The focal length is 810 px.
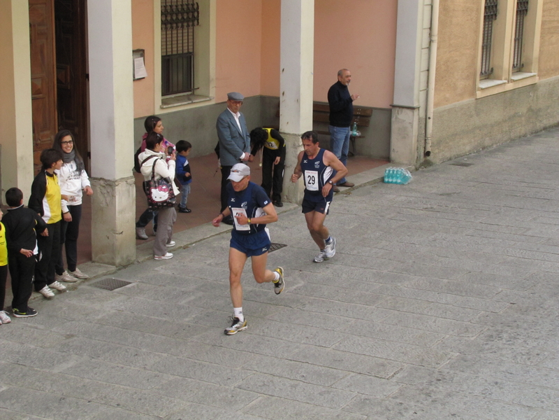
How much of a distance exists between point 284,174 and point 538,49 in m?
9.12

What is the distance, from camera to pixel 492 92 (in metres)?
16.3

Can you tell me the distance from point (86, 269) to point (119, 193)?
905 millimetres

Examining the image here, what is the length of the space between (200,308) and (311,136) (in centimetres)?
234

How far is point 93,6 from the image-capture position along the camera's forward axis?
8.43m

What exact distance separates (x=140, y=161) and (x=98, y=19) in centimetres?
161

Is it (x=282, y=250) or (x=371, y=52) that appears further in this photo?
(x=371, y=52)

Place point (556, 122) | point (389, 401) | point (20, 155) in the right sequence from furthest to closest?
point (556, 122)
point (20, 155)
point (389, 401)

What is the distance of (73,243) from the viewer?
842 cm

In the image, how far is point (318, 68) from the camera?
1498 centimetres

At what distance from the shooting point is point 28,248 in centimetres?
729

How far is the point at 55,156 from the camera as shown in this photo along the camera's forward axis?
305 inches

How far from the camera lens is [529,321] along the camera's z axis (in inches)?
297

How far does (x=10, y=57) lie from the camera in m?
10.2

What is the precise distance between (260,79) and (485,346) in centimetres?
976

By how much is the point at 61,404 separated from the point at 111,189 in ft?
10.7

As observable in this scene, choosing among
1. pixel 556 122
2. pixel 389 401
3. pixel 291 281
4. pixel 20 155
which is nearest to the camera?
pixel 389 401

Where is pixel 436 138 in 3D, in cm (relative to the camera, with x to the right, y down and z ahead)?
(287, -130, 1475)

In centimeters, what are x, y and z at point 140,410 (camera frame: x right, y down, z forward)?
(-100, 145, 583)

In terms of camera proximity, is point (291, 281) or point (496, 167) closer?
point (291, 281)

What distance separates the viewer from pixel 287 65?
11422 millimetres

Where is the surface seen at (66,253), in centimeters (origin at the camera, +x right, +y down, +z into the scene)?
(-222, 46, 842)

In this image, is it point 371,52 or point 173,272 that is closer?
point 173,272
